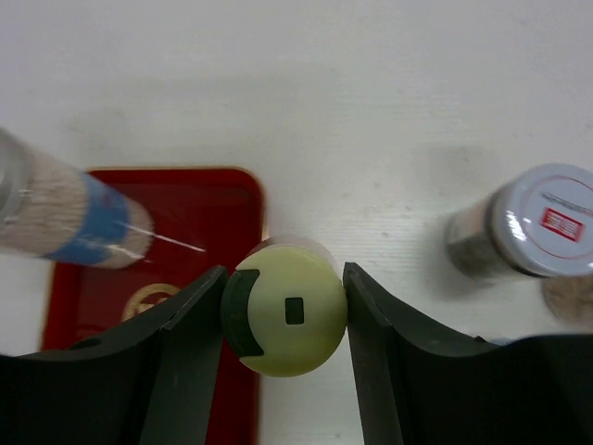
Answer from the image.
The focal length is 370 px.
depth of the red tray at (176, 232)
29.8cm
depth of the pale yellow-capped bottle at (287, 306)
11.8cm
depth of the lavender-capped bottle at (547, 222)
19.0cm
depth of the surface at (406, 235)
28.7cm
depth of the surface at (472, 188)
29.2cm
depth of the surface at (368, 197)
29.5cm
